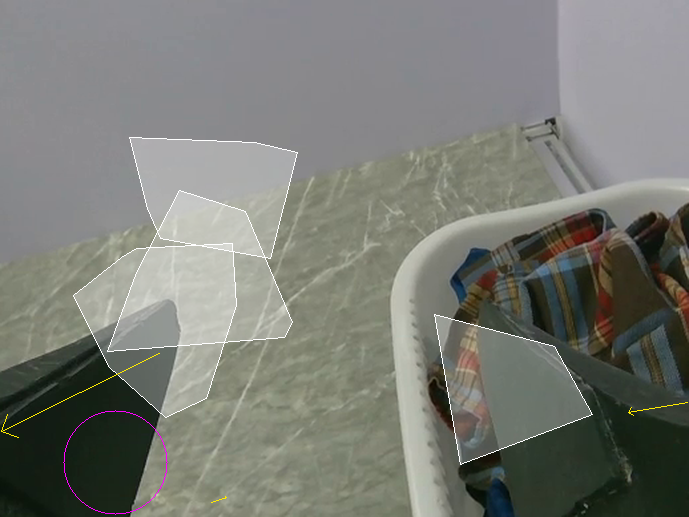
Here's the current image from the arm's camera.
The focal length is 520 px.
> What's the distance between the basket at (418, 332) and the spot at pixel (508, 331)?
27.4 centimetres
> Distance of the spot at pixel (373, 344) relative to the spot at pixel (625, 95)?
38.2 centimetres
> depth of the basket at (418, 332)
39.0 centimetres
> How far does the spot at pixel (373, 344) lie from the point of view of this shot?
57.5 centimetres
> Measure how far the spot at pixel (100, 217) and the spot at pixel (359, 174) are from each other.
44.7 centimetres
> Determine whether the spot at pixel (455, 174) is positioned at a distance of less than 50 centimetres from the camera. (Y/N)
N
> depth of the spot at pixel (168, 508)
50.5 centimetres
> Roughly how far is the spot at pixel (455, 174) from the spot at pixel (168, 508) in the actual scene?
54.3 centimetres
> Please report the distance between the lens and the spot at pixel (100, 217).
88.0 centimetres
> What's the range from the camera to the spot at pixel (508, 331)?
11.9 centimetres
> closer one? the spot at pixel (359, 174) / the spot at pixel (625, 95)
the spot at pixel (625, 95)
